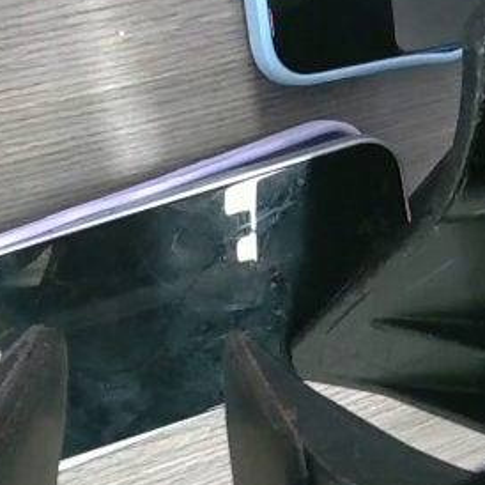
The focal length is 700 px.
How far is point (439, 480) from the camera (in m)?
0.068
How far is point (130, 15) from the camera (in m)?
0.204
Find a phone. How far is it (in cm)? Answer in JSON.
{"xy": [246, 239], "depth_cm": 20.3}
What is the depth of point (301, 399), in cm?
10.2
